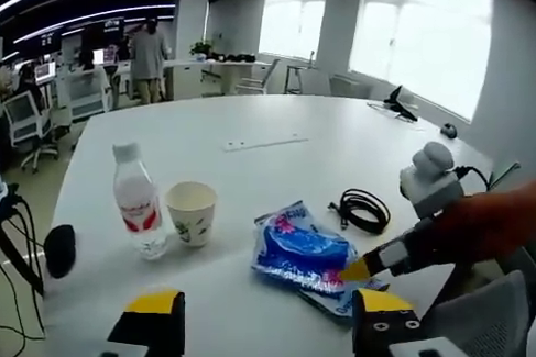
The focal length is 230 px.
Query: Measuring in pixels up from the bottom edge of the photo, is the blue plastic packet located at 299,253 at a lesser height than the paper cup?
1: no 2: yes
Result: 2
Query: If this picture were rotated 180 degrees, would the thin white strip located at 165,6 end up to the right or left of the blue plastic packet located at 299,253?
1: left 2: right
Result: 2
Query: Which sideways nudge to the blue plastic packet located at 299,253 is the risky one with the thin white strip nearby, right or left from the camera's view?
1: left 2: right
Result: 1
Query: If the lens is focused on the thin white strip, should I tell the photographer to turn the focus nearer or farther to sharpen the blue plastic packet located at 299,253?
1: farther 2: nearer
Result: 2
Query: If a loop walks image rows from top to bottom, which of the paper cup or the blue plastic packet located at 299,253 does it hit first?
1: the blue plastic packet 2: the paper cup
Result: 2
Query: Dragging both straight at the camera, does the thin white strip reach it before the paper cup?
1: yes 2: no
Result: 2
